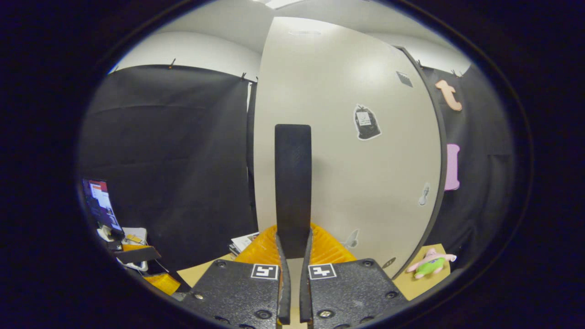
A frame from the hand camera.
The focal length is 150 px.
The spot at pixel column 282, row 220 lies at roughly 11.8 centimetres from the camera.
Measured from the camera, the farther of the spot at pixel column 196, row 232 and the spot at pixel column 303, row 180 is the spot at pixel column 196, row 232.
The depth at the spot at pixel column 236, row 92 is 97.7 centimetres.
